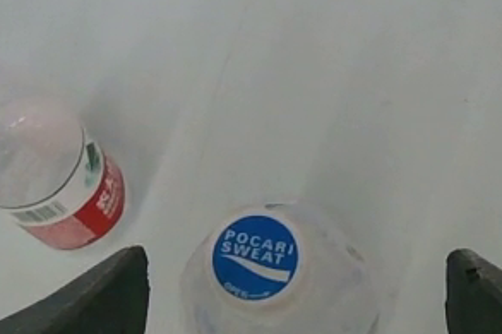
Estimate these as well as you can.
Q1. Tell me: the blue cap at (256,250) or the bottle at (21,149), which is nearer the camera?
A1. The blue cap.

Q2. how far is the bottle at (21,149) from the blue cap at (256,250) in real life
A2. Around 0.16 m.

